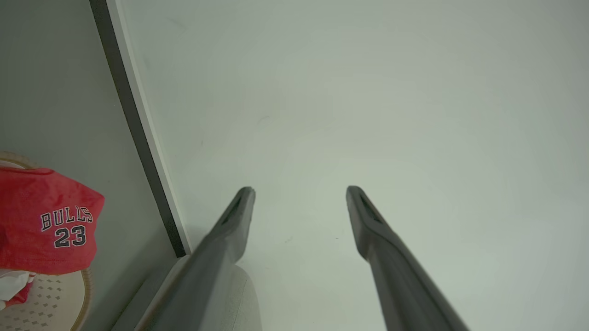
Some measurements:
[request] How far into the scene is the clothing at (x=46, y=220), counting from the camera (centimetres)? Reply in plain English.
[reply] The clothing at (x=46, y=220) appears at a camera distance of 28.6 cm.
[request] Estimate the real-world distance between point (x=246, y=165) and the clothing at (x=46, y=220). Answer in centimetres. Reply in plain English.
[reply] Measured in 3D, the distance from point (x=246, y=165) to the clothing at (x=46, y=220) is 42.8 cm.
[request] Depth estimate for point (x=246, y=165), please. Answer in centimetres. Reply in plain English.
[reply] Point (x=246, y=165) is at a depth of 65.7 cm.
[request] What's the distance from my viewpoint to point (x=340, y=253) (centimetres)? Reply in plain English.
[reply] The depth of point (x=340, y=253) is 81.0 cm.
[request] Camera-to-point (x=76, y=206) range (centimetres)? Reply in plain English.
[reply] The camera sees point (x=76, y=206) at a depth of 31.5 cm.
